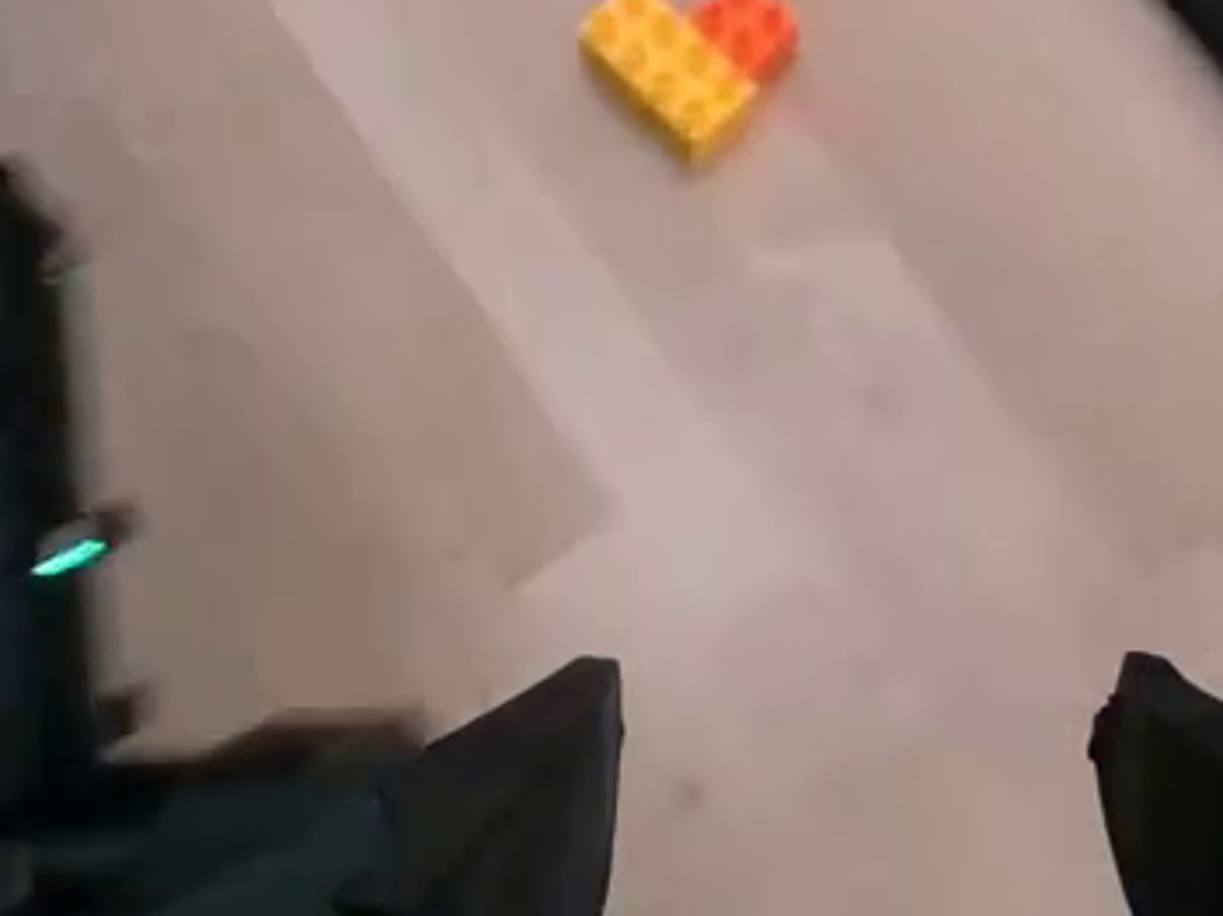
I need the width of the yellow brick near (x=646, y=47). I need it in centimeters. roughly 3.4 centimeters
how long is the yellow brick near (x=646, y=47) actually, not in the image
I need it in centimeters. roughly 6.8 centimeters
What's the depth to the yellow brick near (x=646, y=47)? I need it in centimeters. roughly 41.5 centimeters
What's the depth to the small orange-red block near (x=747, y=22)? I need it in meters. roughly 0.422 meters
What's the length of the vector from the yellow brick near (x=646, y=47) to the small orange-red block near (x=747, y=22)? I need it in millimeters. roughly 40 millimeters
